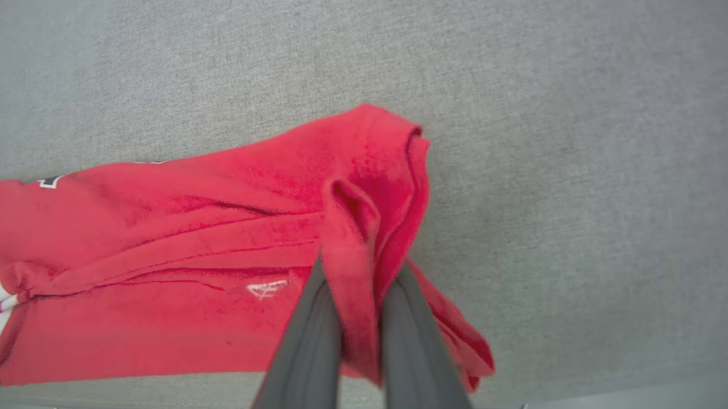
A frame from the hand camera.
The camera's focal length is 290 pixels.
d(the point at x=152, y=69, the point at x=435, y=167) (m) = 0.200
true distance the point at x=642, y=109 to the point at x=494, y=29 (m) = 0.085
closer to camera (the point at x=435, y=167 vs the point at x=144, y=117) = point at x=435, y=167
